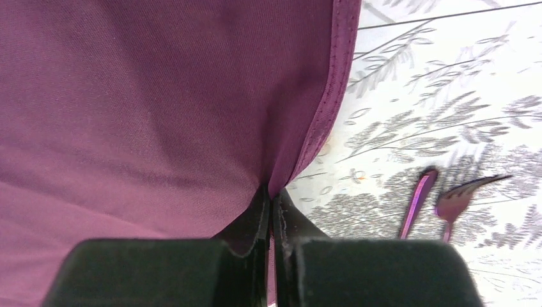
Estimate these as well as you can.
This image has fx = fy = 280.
Based on this photo, what's the distance between the point at (290, 41) and the point at (189, 50) in cm? Digits only.
Answer:
3.7
Based on this photo, what's the distance between the point at (172, 215) and the point at (46, 193) in cm? Digits only.
Answer:
6.1
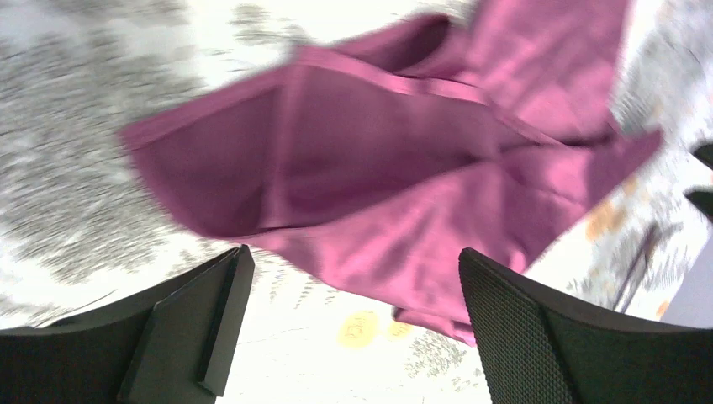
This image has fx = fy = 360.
Based on this photo, what's the distance between the point at (604, 247) and the point at (461, 207) in cm? Digits only.
Answer:
30.1
Based on this photo, what's the distance between the point at (690, 48) and the point at (629, 318) in cm? Digits only.
Answer:
41.3
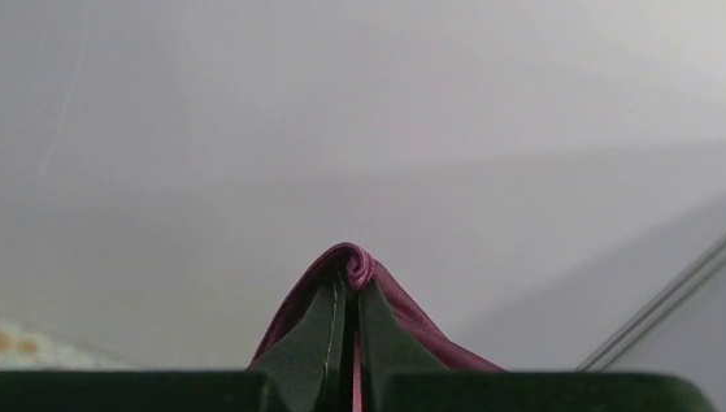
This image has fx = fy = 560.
Based on this photo, what's the distance between the point at (295, 191) and the point at (446, 180) in cm? Digits only.
Answer:
21.0
Based on this photo, what's the distance between the point at (118, 90) and the point at (508, 160) in cm? Digits only.
Answer:
51.0
